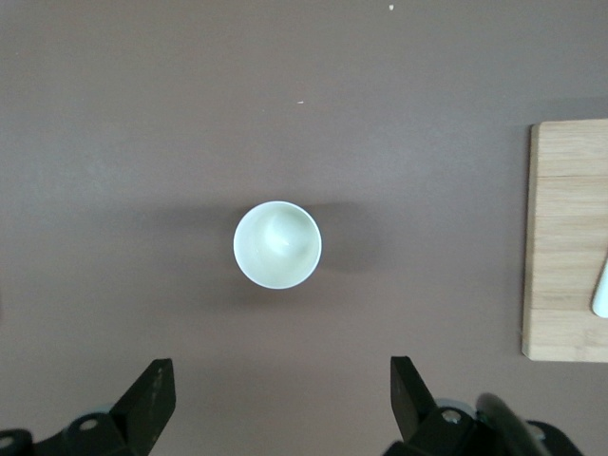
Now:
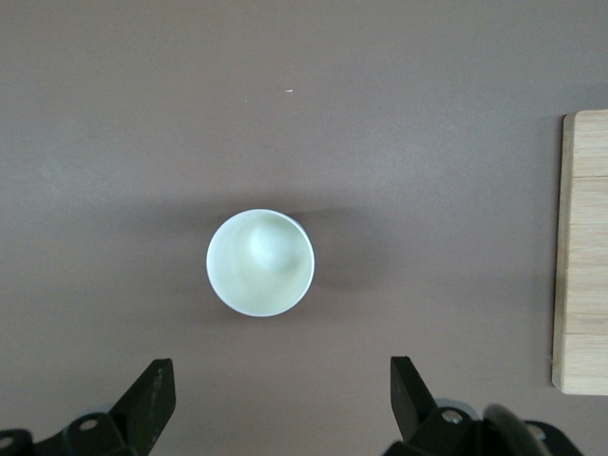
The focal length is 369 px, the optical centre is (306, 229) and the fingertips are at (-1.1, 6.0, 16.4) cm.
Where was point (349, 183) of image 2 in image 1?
[350, 181]
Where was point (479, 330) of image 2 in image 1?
[460, 306]
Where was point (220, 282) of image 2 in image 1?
[244, 261]
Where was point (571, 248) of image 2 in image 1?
[536, 236]
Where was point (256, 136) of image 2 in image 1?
[272, 140]
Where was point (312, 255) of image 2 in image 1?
[319, 242]
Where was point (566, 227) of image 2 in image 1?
[532, 219]
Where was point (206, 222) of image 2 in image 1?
[228, 214]
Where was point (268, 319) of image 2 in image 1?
[278, 296]
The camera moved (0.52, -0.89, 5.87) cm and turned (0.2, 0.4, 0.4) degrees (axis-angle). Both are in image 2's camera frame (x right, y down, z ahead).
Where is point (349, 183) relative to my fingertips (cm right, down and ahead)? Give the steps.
Match in image 1: (350, 181)
Lens distortion: small
Corrected for the turn = (350, 181) rotated by (-0.2, -0.4, -0.4) degrees = (347, 182)
Parallax in x = 347 - 349 = -2 px, too small to triangulate
Depth ≈ 32.2 cm
Right of the camera = (x - centre x) * depth / focal length = (349 - 306) * 32.2 / 369 = 3.8 cm
Down from the camera = (y - centre y) * depth / focal length = (183 - 229) * 32.2 / 369 = -4.0 cm
Offset = (right, down, depth) - fingertips = (3.8, -4.0, 32.2) - (-1.1, 6.0, 16.4) = (4.9, -10.0, 15.8) cm
Between the fingers? no
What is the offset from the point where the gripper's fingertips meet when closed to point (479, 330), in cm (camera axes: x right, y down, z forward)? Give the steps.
Match in image 1: (460, 306)
Lens distortion: small
Corrected for the turn = (460, 306) rotated by (-0.2, -0.4, -0.4) degrees = (458, 306)
Parallax in y = 306 - 330 = -24 px
Pixels from centre = 306 - 229 = 77 px
Depth = (focal length * move down - pixels from centre * move ahead) / parallax = (369 * (-0.89) - 77 * 5.87) / (-24) = (-328.41 - 451.99) / (-24) = -780.4 / (-24) = 32.5 cm
Right of the camera ≈ 15.4 cm
Down from the camera ≈ 9.0 cm
Offset = (right, down, depth) - fingertips = (15.4, 9.0, 32.5) - (-1.1, 6.0, 16.4) = (16.5, 3.0, 16.1) cm
Between the fingers? no
